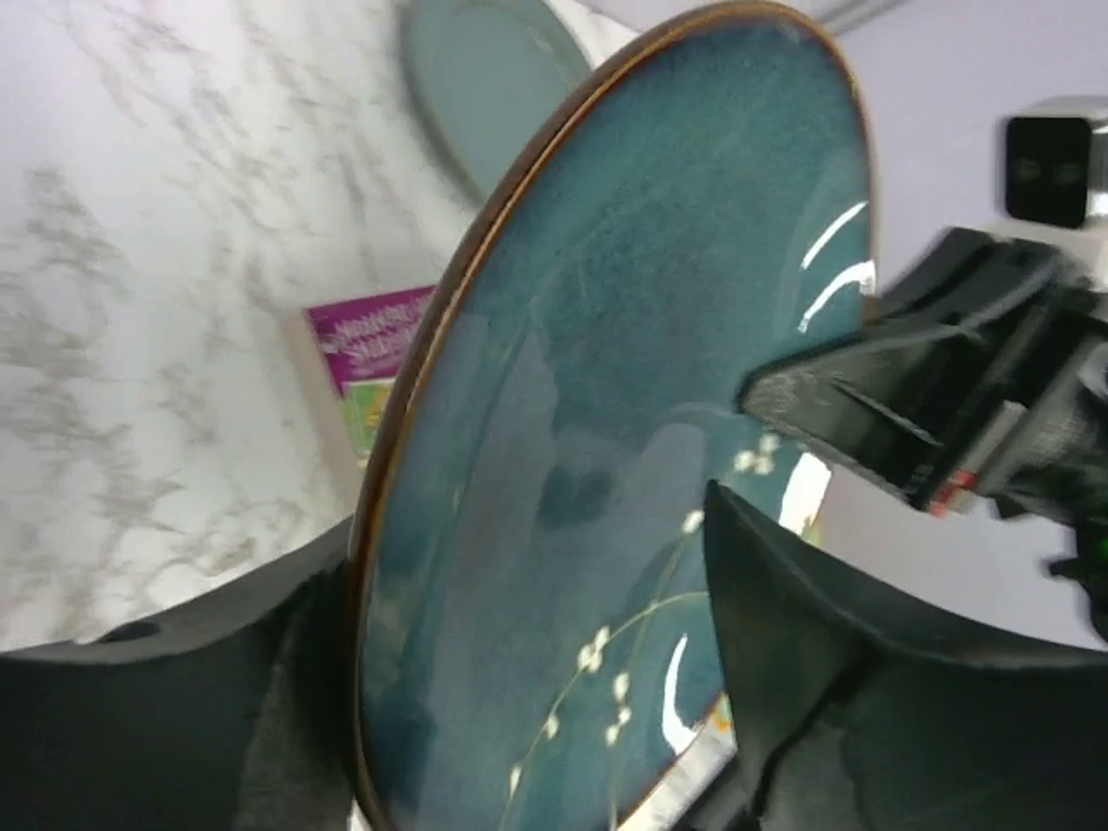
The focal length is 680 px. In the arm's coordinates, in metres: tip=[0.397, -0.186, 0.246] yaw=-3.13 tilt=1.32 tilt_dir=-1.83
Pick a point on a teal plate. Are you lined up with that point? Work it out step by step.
Teal plate: at (670, 241)
Spot straight below the gripper: (556, 502)
Error right in the image ~ 0.003 m
Error up in the image ~ 0.053 m
Image right, in the arm's axes = (cos(yaw), sin(yaw)) = (cos(-3.13), sin(-3.13)) = (-1.000, -0.012)
Image up, in the arm's axes = (-sin(yaw), cos(yaw)) = (0.012, -1.000)
Move = error right * image right + error up * image up = 0.003 * (-1.000, -0.012) + 0.053 * (0.012, -1.000) = (-0.002, -0.053) m
New position = tip + move = (0.397, -0.186) + (-0.002, -0.053) = (0.395, -0.239) m
Distance to move = sqrt((-0.002)**2 + (-0.053)**2) = 0.053 m
Lined up (within 0.02 m)? 0.053 >= 0.02, so no
